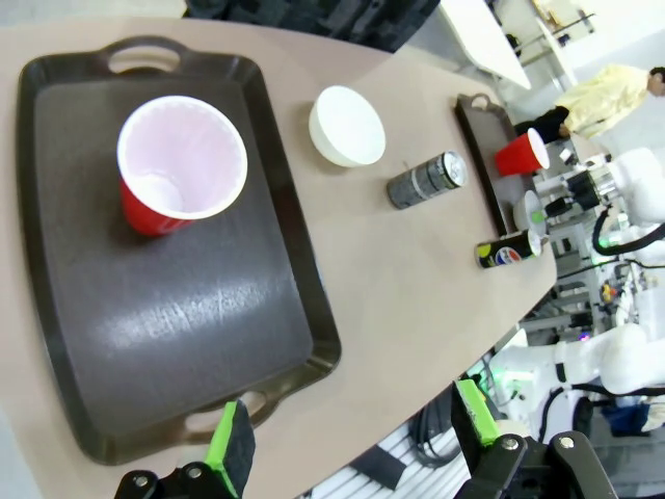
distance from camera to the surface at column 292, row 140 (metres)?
The surface at column 292, row 140 sits about 0.480 metres away.
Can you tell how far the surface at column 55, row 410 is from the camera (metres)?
0.247 metres, roughly.
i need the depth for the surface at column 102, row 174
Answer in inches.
Its depth is about 12.4 inches.
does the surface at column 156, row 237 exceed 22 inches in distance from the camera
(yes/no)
no
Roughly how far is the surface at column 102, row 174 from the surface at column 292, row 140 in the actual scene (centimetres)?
25.0 centimetres
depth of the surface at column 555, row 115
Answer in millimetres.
Approximately 1776 millimetres.
